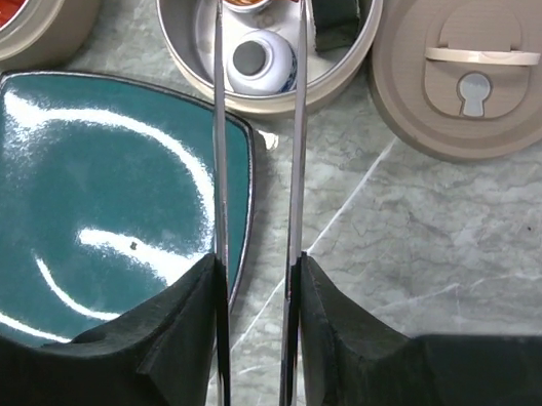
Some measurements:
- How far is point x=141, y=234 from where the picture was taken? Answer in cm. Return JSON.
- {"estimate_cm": 25.7}
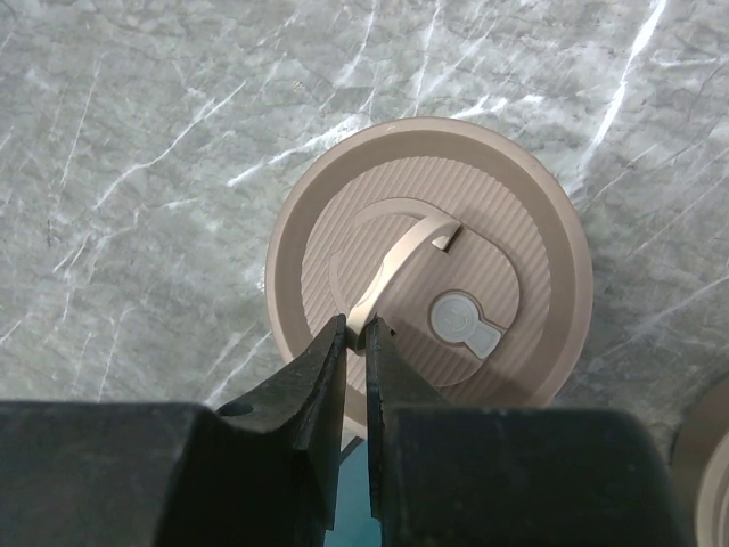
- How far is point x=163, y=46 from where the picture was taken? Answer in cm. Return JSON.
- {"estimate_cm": 26.5}
